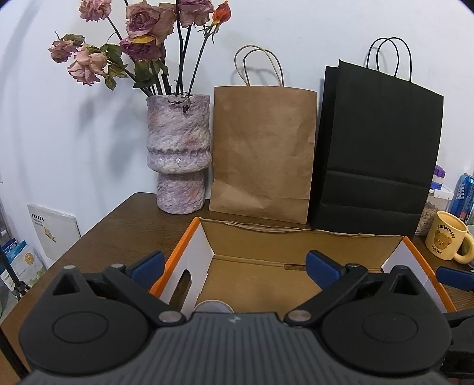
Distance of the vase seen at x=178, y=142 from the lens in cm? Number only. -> 37.1
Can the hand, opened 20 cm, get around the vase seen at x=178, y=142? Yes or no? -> yes
